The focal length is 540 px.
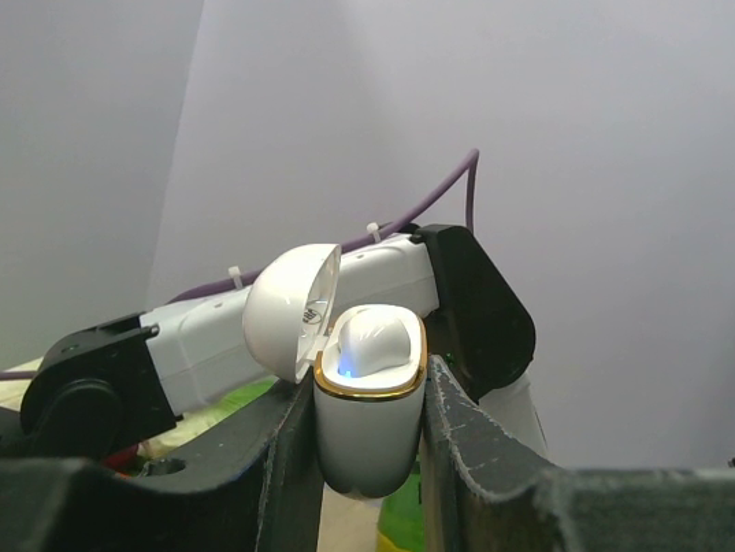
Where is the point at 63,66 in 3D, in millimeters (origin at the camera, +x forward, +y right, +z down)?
(782, -430, -297)

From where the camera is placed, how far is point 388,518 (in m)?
0.643

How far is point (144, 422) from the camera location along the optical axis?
0.291 m

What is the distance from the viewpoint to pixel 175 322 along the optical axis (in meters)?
0.301

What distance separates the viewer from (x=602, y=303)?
74.8 centimetres

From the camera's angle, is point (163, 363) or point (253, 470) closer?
point (253, 470)

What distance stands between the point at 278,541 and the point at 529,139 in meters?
0.794

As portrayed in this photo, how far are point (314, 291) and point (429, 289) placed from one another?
241 millimetres

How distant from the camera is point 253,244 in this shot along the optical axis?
3.115ft

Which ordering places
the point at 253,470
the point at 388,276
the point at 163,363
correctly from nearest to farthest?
the point at 253,470
the point at 163,363
the point at 388,276

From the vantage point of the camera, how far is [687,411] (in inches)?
27.75

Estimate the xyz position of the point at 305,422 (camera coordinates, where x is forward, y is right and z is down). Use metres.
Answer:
(0.101, -0.012, 0.028)

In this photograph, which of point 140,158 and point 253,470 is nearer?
point 253,470

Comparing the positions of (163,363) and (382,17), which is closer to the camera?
(163,363)

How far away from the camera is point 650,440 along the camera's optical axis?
2.365ft

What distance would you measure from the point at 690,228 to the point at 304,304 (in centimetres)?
76.0

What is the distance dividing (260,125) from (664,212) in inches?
26.37

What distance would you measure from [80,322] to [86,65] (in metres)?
0.398

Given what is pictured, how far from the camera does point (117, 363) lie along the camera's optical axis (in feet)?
0.933

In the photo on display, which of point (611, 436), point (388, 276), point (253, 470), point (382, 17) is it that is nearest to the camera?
point (253, 470)

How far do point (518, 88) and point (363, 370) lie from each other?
2.593ft

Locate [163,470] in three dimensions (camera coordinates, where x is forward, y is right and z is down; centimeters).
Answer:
(7.3, -2.7, 2.6)

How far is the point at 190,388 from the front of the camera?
0.302 metres
